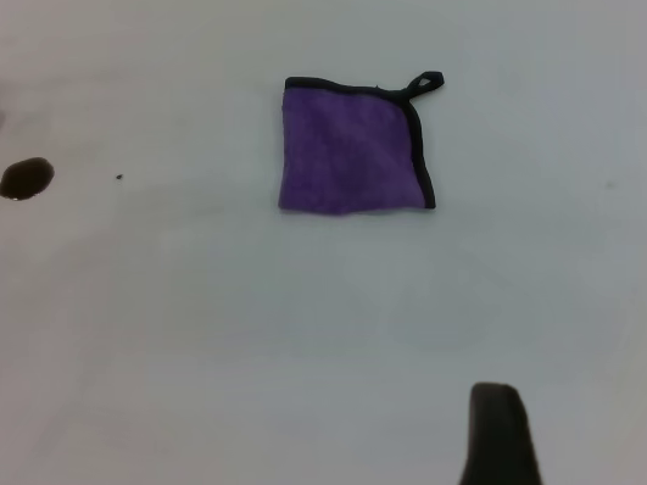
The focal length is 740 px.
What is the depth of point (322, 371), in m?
0.487
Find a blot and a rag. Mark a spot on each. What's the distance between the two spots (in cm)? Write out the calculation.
Blot: pixel (24, 178), depth: about 56.2 cm
Rag: pixel (353, 145), depth: about 56.8 cm
Difference across the image: about 24.8 cm
Depth difference = 56.8 - 56.2 = 0.6 cm
Distance = sqrt(difference across the image^2 + depth difference^2) = sqrt(24.8^2 + 0.6^2) = 24.8 cm
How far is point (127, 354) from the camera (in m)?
0.492
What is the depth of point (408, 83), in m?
0.617
